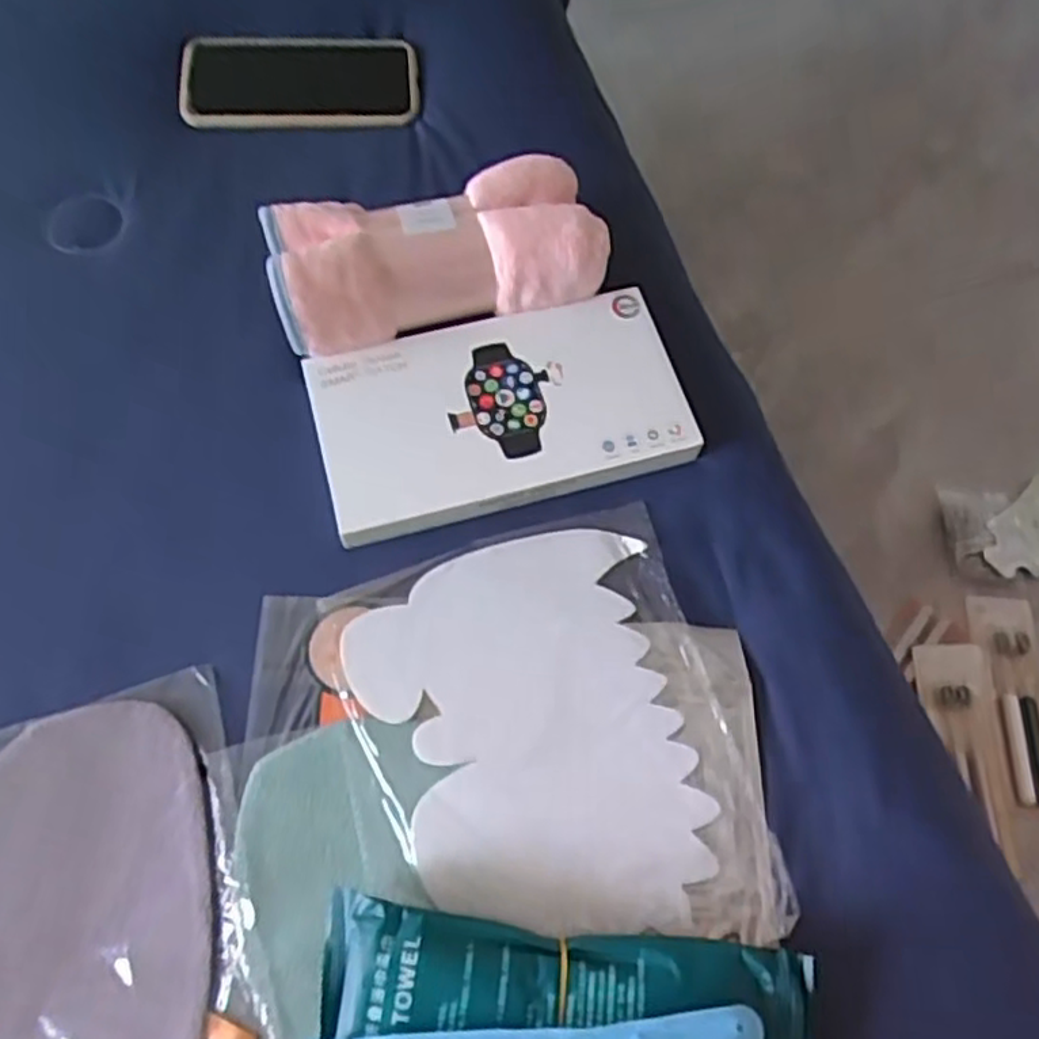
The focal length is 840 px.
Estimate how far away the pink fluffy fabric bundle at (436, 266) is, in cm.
48.9
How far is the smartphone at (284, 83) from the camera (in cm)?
57.4
